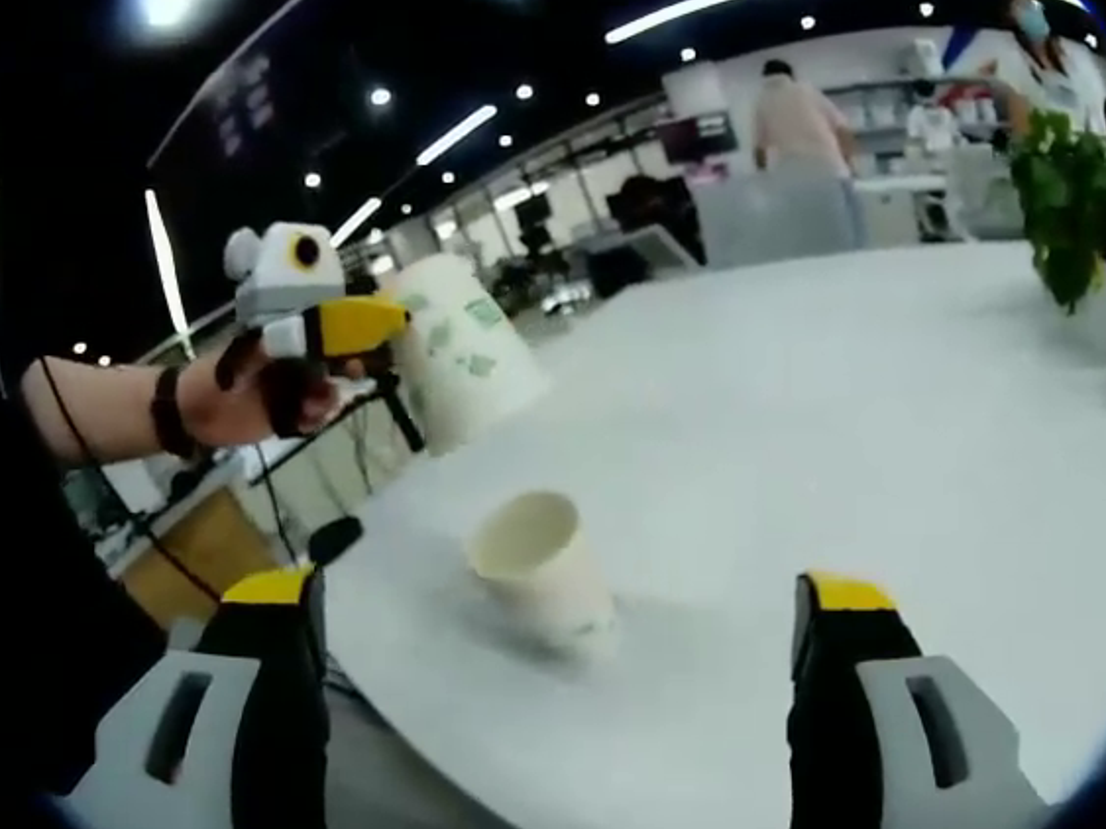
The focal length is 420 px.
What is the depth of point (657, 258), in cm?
216.5
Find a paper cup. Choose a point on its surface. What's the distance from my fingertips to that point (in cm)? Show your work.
Where the fingertips would meet: pixel (590, 565), depth ≈ 12.8 cm
Paper cup: pixel (470, 372), depth ≈ 17.4 cm
Forward = object depth − fingertip depth = 17.4 − 12.8 = 4.6 cm
Right of the fingertips ≈ -4.7 cm
Down from the fingertips ≈ -6.5 cm
Straight-line distance = √(forward² + right² + down²) = √(4.6² + (-4.7)² + (-6.5)²) = 9.2 cm
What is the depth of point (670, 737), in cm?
17.3
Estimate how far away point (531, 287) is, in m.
5.497
